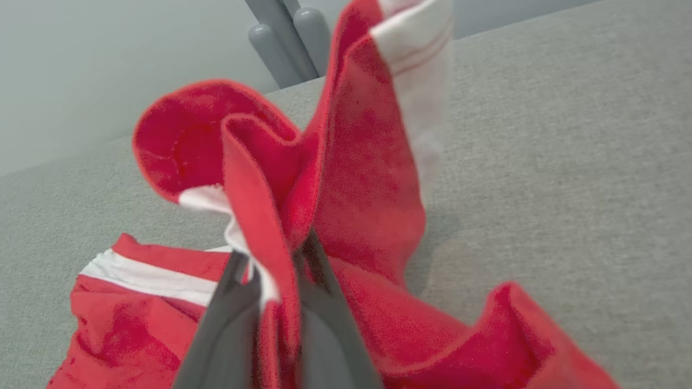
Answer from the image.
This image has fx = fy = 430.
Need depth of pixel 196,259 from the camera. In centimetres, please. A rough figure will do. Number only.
21
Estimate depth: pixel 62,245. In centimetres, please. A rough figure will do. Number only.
32
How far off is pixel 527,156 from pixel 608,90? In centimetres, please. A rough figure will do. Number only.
5
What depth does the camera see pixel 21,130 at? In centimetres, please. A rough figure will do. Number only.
77
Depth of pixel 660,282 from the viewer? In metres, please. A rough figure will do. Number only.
0.18
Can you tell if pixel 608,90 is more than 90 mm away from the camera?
yes
